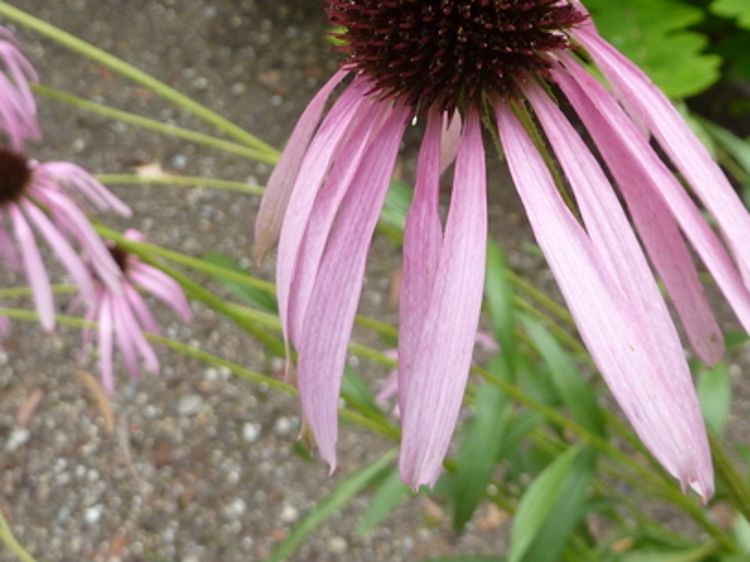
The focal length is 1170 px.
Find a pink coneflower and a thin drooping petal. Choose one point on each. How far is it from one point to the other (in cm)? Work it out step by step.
Pink coneflower: pixel (500, 69), depth ≈ 13.7 cm
Thin drooping petal: pixel (614, 328), depth ≈ 11.5 cm
Difference across the image ≈ 2.8 cm
Depth difference = 13.7 − 11.5 = 2.2 cm
Straight-line distance = √(difference across the image² + depth difference²) = √(2.8² + 2.2²) = 3.6 cm
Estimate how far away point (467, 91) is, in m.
0.137
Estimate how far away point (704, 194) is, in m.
0.125
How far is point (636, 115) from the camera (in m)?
0.136
